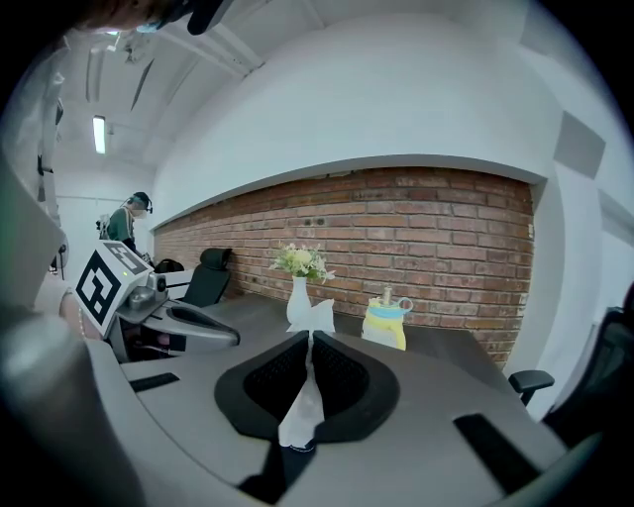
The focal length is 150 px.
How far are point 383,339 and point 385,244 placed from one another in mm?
394

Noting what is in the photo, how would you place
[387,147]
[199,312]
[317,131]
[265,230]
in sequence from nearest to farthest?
[199,312] < [387,147] < [317,131] < [265,230]

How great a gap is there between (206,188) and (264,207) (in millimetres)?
606

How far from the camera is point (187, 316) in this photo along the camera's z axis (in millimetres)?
160

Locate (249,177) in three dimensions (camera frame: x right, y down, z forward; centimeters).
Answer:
(-37.6, -46.0, 75.7)

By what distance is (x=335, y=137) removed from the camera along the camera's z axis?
0.533 metres

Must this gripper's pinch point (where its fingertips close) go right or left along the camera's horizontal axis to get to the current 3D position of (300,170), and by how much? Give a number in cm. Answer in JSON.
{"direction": "left", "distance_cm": 5.9}

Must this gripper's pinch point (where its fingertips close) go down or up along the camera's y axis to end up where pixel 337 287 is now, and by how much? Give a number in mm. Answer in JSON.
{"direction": "down", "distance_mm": 91}

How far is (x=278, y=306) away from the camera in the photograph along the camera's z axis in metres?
0.751

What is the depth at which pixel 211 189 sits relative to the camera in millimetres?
942

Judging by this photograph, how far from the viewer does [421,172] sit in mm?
513

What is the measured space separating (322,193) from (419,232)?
48.5 cm

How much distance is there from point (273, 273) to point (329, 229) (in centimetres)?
42.2

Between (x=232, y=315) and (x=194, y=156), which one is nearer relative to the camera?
(x=232, y=315)

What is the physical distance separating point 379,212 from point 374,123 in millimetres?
379

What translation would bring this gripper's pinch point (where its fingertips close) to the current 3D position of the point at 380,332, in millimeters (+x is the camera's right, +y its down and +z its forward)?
(184, 147, 250)

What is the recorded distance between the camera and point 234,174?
0.816m

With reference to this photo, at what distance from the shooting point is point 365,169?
2.024ft

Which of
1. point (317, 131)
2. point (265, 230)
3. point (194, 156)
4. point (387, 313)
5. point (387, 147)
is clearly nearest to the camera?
point (387, 313)

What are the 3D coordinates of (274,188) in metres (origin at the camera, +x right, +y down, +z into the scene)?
(-0.242, -0.420, 0.842)

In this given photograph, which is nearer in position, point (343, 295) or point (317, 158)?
point (317, 158)

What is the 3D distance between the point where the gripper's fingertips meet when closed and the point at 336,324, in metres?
0.551

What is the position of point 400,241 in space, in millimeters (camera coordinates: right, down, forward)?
(362, -70, 576)

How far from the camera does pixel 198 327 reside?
12.0cm

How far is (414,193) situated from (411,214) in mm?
93

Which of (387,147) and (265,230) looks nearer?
(387,147)

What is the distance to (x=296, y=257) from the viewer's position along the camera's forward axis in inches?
21.32
